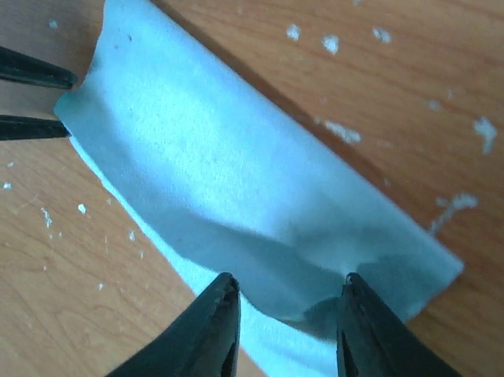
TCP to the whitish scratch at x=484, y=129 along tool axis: 0.007 m
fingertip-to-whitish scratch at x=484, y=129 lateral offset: 0.046 m right
